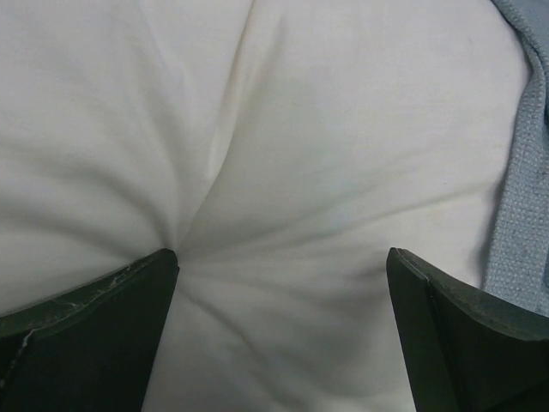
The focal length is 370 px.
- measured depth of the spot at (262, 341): 0.143 m
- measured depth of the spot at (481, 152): 0.177 m
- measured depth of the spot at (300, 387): 0.147 m
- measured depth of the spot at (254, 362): 0.144 m
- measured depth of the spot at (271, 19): 0.142 m
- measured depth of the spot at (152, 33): 0.125 m
